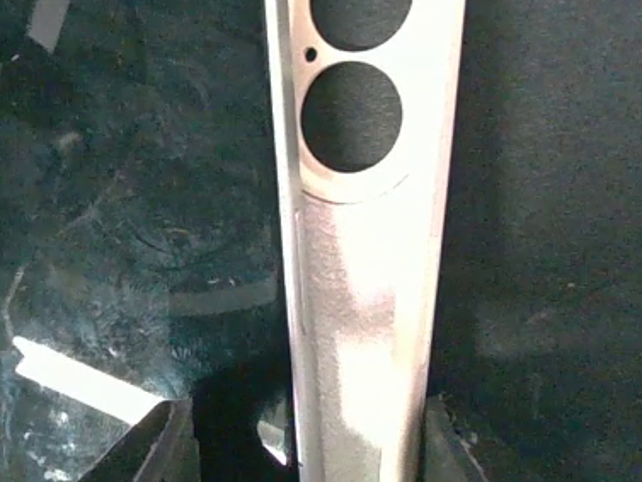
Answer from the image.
### Depth reading at the spot at pixel 94,183?
A) 3 centimetres
B) 10 centimetres
C) 2 centimetres
D) 6 centimetres
B) 10 centimetres

### 20 centimetres — is the spot at pixel 366,426 closer than that to the camera?
A) Yes
B) No
A) Yes

### Give the depth of the spot at pixel 375,62 relative to the camera.
A) 30 centimetres
B) 5 centimetres
C) 17 centimetres
D) 9 centimetres
D) 9 centimetres

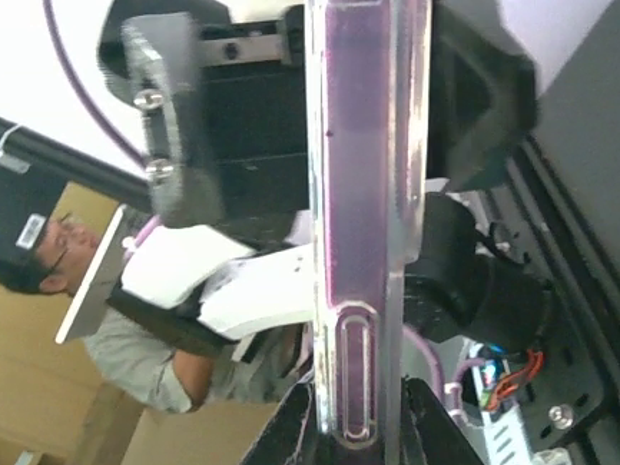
### Depth reading at the spot at pixel 404,211?
A) 3 centimetres
B) 14 centimetres
C) 7 centimetres
C) 7 centimetres

### 400 centimetres — is the spot at pixel 88,392 closer than that to the camera?
A) Yes
B) No
A) Yes

### Give the depth of the spot at pixel 554,193 relative to the camera.
A) 223 centimetres
B) 48 centimetres
C) 103 centimetres
D) 22 centimetres
B) 48 centimetres

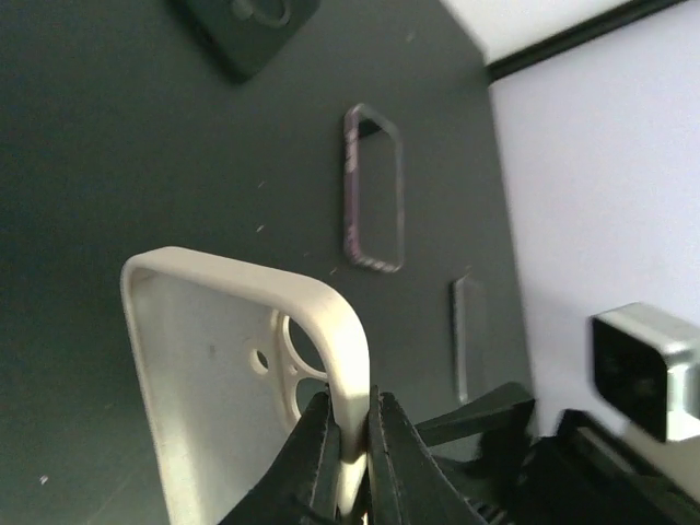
### Depth reading at the spot at pixel 76,465?
A) 11 centimetres
B) 19 centimetres
B) 19 centimetres

### 20 centimetres — is the spot at pixel 266,151 closer than that to the camera?
A) Yes
B) No
B) No

### Give the depth of the spot at pixel 633,339 relative to the camera.
A) 16 centimetres
B) 8 centimetres
A) 16 centimetres

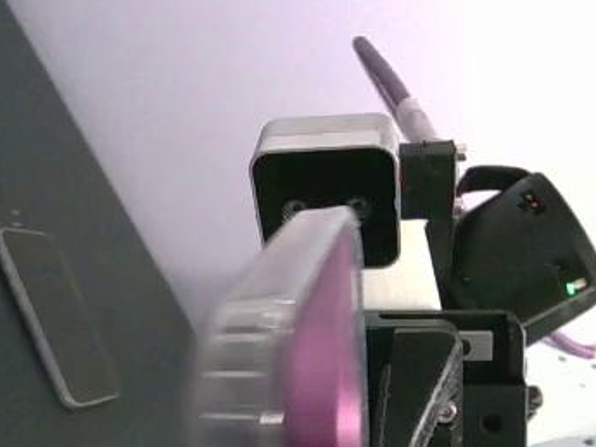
### Depth reading at the spot at pixel 329,159?
A) 10 centimetres
B) 19 centimetres
B) 19 centimetres

### 200 centimetres — is the spot at pixel 507,2 closer than that to the camera?
A) No
B) Yes
B) Yes

### Give the depth of the spot at pixel 175,316 relative to the camera.
A) 18 centimetres
B) 36 centimetres
C) 73 centimetres
C) 73 centimetres

